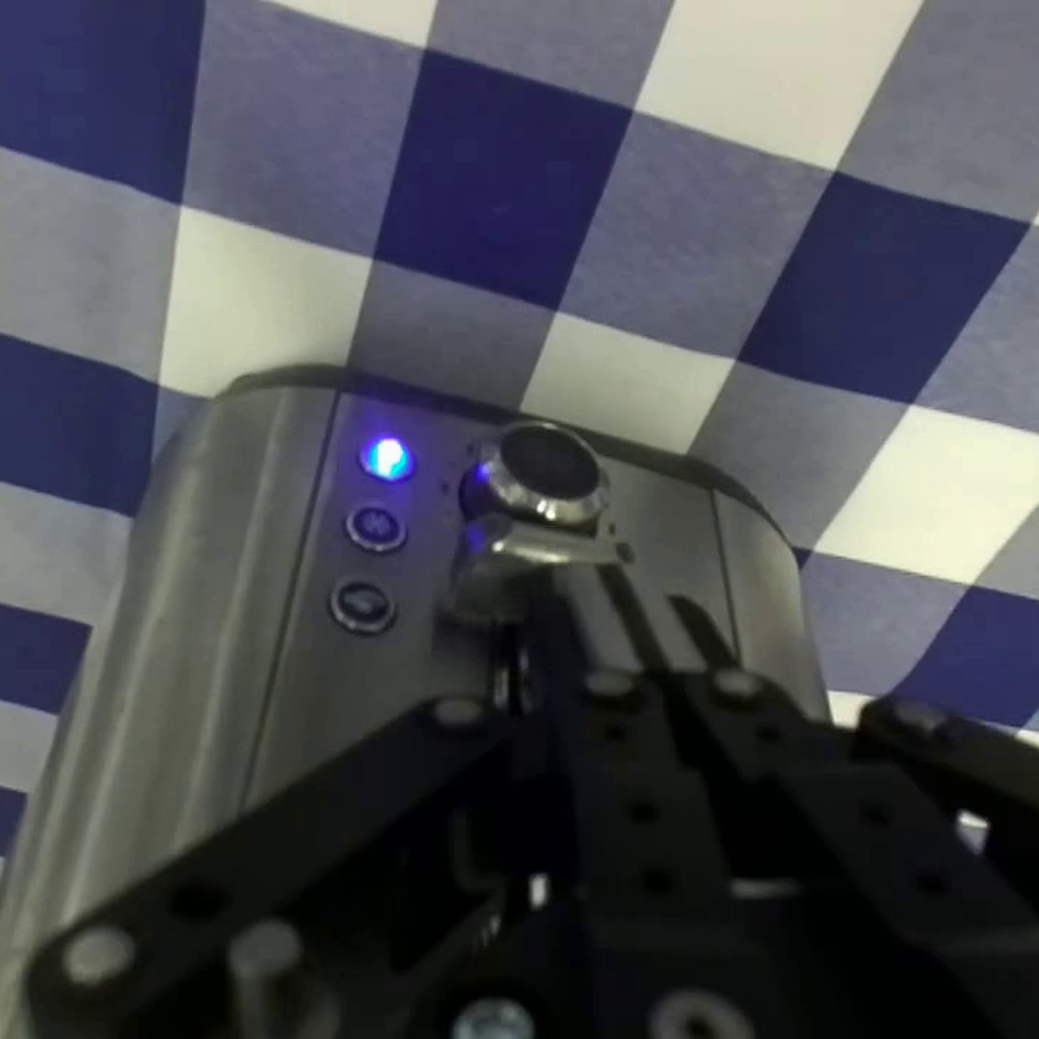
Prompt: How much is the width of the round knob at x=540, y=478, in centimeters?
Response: 2.4 cm.

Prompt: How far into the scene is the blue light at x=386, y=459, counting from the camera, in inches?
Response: 7.8 in.

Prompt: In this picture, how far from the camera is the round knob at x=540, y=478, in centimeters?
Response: 18.6 cm.

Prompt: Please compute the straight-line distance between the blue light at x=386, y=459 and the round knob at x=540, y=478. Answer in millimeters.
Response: 30 mm.

